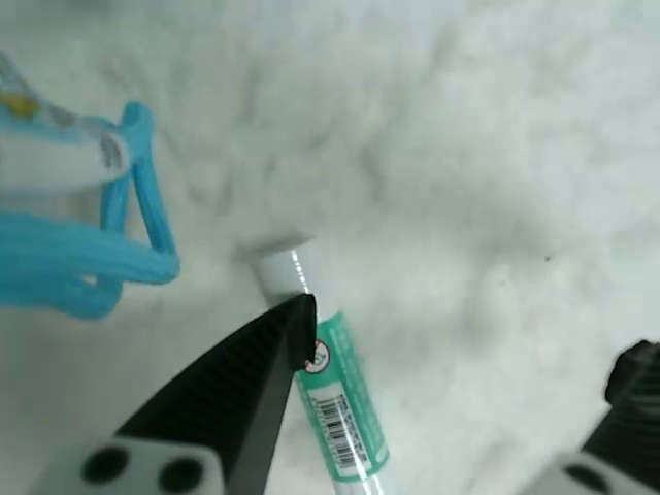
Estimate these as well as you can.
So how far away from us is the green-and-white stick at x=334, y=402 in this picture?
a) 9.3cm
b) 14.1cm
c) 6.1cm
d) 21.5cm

b) 14.1cm

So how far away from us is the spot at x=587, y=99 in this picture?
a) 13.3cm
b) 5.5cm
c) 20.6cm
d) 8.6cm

a) 13.3cm

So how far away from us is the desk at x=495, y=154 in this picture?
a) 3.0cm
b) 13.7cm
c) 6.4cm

b) 13.7cm

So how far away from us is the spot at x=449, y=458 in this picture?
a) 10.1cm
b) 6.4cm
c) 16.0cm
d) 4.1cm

c) 16.0cm

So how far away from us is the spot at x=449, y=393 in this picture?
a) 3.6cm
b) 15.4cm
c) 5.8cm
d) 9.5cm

b) 15.4cm

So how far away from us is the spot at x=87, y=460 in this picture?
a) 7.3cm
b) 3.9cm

a) 7.3cm

